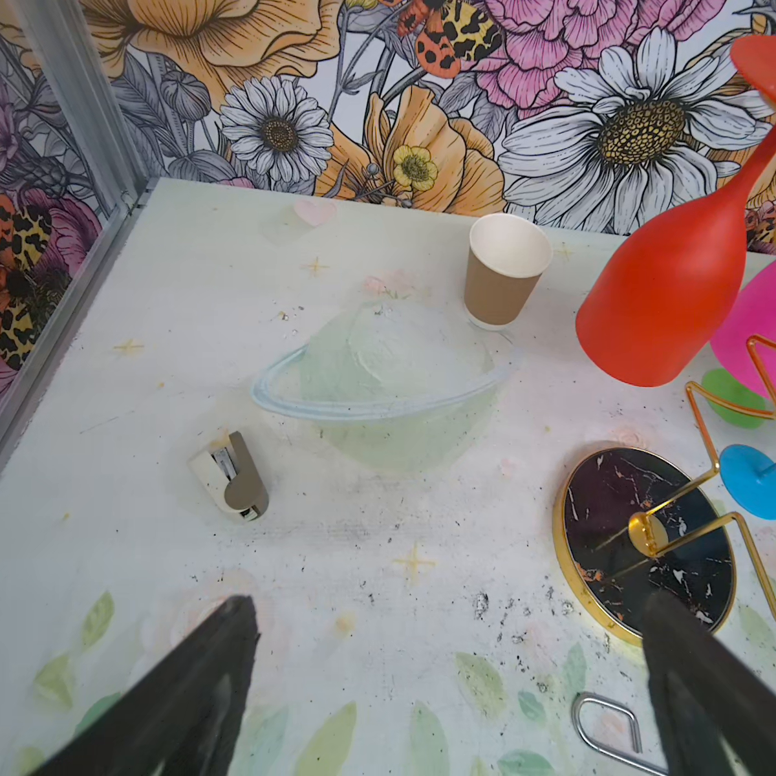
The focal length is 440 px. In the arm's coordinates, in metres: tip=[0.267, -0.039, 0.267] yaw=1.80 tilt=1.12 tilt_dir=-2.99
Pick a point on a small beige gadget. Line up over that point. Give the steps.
Small beige gadget: pixel (231, 473)
Going straight down, the gripper lands at: (385, 697)
Gap right in the picture: about -0.129 m
Gap up in the picture: about 0.132 m
Picture right, in the arm's axes = (cos(yaw), sin(yaw)) = (cos(1.80), sin(1.80)) = (-0.227, 0.974)
Picture up, in the arm's axes = (-sin(yaw), cos(yaw)) = (-0.974, -0.227)
Move = gap right * picture right + gap up * picture up = -0.129 * (-0.227, 0.974) + 0.132 * (-0.974, -0.227) = (-0.099, -0.156) m
Goal = tip + move = (0.267, -0.039) + (-0.099, -0.156) = (0.168, -0.195) m
Distance to move = sqrt((-0.099)^2 + (-0.156)^2) = 0.185 m
Lined up already (within 0.02 m)? 0.185 >= 0.02, so no
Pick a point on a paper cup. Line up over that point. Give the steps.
Paper cup: pixel (504, 275)
Going straight down, the gripper lands at: (385, 697)
Gap right in the picture: about 0.084 m
Gap up in the picture: about 0.303 m
Picture right, in the arm's axes = (cos(yaw), sin(yaw)) = (cos(1.80), sin(1.80)) = (-0.227, 0.974)
Picture up, in the arm's axes = (-sin(yaw), cos(yaw)) = (-0.974, -0.227)
Move = gap right * picture right + gap up * picture up = 0.084 * (-0.227, 0.974) + 0.303 * (-0.974, -0.227) = (-0.314, 0.013) m
Goal = tip + move = (0.267, -0.039) + (-0.314, 0.013) = (-0.047, -0.026) m
Distance to move = sqrt((-0.314)^2 + 0.013^2) = 0.314 m
Lined up already (within 0.02 m)? 0.314 >= 0.02, so no
